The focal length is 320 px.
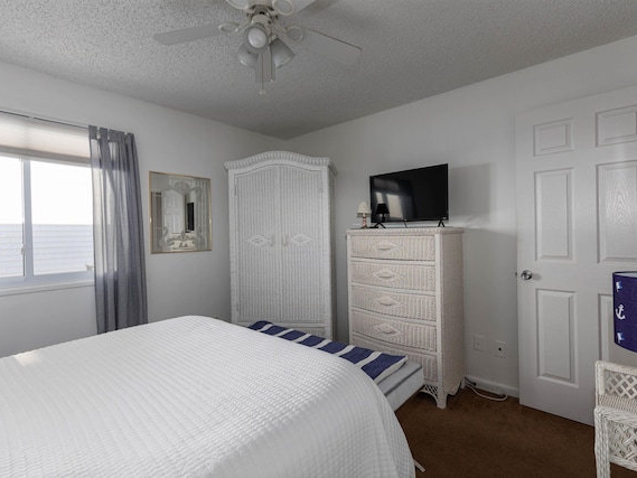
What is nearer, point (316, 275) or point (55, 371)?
point (55, 371)

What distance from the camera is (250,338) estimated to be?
158 centimetres

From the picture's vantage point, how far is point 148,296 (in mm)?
2943

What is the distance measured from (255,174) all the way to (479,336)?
2488mm

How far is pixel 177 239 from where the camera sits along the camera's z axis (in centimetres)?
317

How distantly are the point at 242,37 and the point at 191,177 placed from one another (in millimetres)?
1657

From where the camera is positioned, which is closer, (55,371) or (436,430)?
(55,371)

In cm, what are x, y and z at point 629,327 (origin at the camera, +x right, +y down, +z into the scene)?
(110, 31, 110)

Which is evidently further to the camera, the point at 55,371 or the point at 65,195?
the point at 65,195

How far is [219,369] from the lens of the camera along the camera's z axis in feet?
4.06

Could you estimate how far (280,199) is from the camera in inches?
124

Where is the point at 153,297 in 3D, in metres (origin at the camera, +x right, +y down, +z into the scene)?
(-1.50, 0.53, 2.98)

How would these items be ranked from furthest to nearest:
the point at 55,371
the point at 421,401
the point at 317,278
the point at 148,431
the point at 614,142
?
1. the point at 317,278
2. the point at 421,401
3. the point at 614,142
4. the point at 55,371
5. the point at 148,431

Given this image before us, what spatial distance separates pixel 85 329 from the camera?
2.62m

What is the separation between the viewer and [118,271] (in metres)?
2.70

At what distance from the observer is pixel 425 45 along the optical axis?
2033mm

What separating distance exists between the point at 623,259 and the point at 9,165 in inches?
161

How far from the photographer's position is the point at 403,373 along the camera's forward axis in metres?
1.72

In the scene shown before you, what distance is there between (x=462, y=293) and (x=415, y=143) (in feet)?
4.57

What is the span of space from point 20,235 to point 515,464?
3.51 meters

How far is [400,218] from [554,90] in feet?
4.63

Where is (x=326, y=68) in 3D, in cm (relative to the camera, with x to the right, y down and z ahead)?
(6, -124, 234)

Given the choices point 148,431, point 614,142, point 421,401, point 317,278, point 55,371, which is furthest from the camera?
point 317,278
